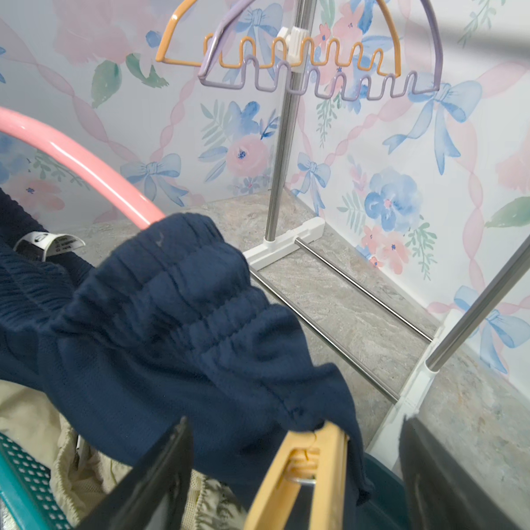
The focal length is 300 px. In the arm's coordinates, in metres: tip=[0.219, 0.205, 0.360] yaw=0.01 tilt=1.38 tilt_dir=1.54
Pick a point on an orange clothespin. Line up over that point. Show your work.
Orange clothespin: pixel (306, 473)
Where the gripper would land: (294, 456)
Gap right in the image ≈ 0.005 m
Gap up in the image ≈ -0.003 m
Image right, in the arm's axes = (cos(yaw), sin(yaw)) = (cos(0.01), sin(0.01)) = (1.000, 0.010)
Image up, in the arm's axes = (-sin(yaw), cos(yaw)) = (-0.010, 1.000)
Move = gap right * image right + gap up * image up = 0.005 * (1.000, 0.010) + (-0.003) * (-0.010, 1.000) = (0.005, -0.003) m
Target = tip + move = (0.219, 0.205) + (0.005, -0.003) = (0.224, 0.202) m
Distance to move = sqrt(0.005^2 + (-0.003)^2) = 0.006 m
Lined up before moving (within 0.02 m)? 0.006 < 0.02, so yes
